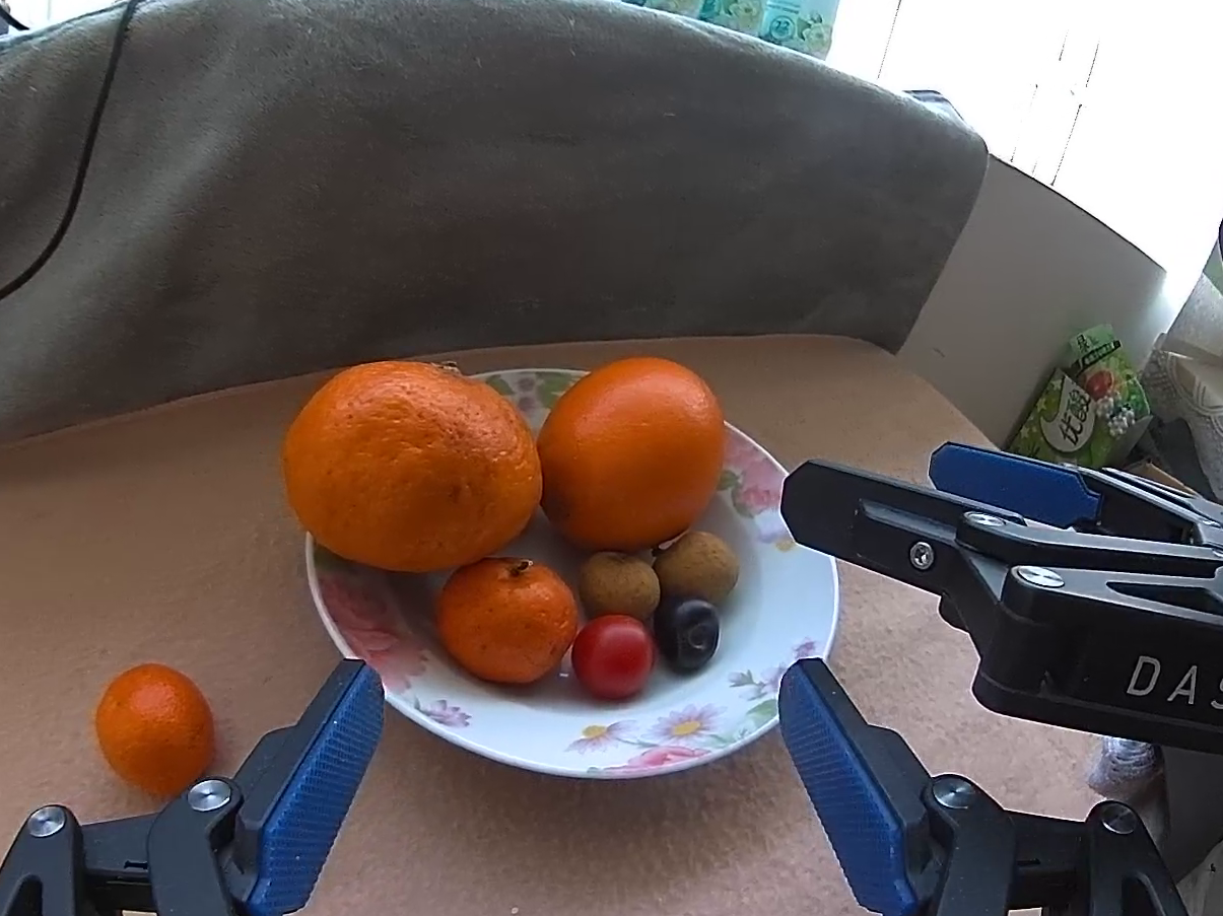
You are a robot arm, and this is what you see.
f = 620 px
1. More than 5.4 cm wide: is that true of the small red tomato at (613, 652)?
No
2. Which is at a greater distance from the camera, the flowered plate or the grey blanket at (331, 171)?
grey blanket
3. For this image, determine the depth of the small red tomato at (613, 652). In cm, please. Just the number.
17.9
